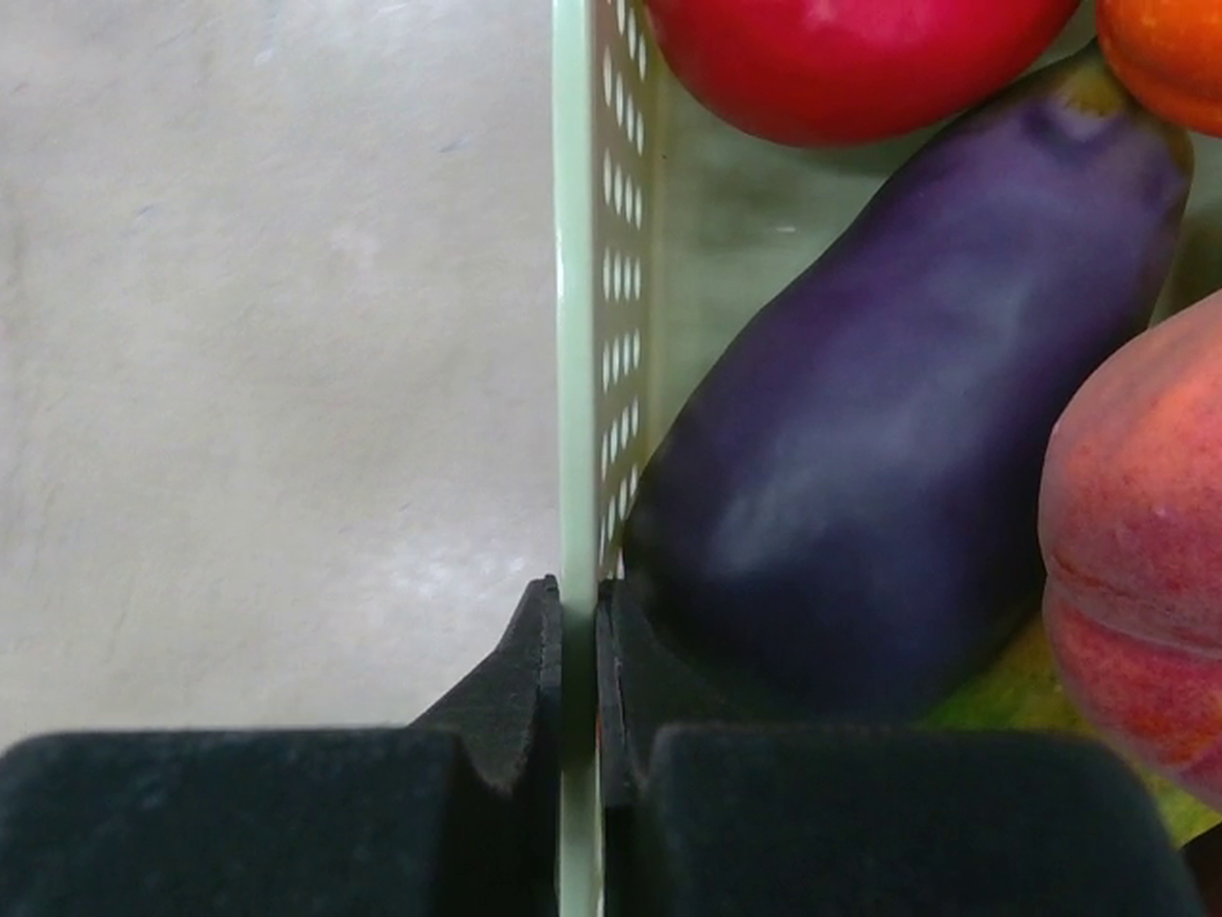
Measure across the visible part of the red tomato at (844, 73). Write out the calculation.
Real size ≈ 5.7 cm
Edge pixels: (676, 73), (1020, 73)
Apparent size = 1020 - 676 = 344 px
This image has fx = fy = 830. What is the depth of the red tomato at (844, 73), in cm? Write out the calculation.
Depth = focal length * real size / apparent size = 830 * 5.7 / 344 = 13.8 cm
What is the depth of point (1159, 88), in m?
0.121
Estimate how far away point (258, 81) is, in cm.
21.1
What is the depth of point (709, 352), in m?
0.189
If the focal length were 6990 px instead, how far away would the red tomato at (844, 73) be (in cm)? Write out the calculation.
Depth = focal length * real size / apparent size = 6990 * 5.7 / 344 = 115.8 cm
